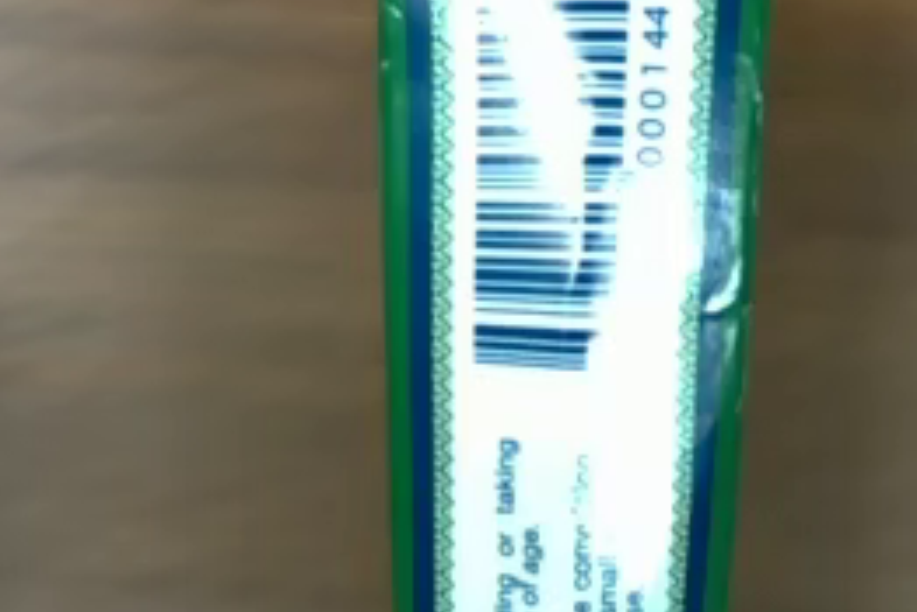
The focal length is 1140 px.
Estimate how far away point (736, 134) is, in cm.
7.0
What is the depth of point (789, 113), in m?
0.102
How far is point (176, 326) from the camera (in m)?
0.105
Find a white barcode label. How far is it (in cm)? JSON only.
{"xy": [572, 26], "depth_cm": 6.8}
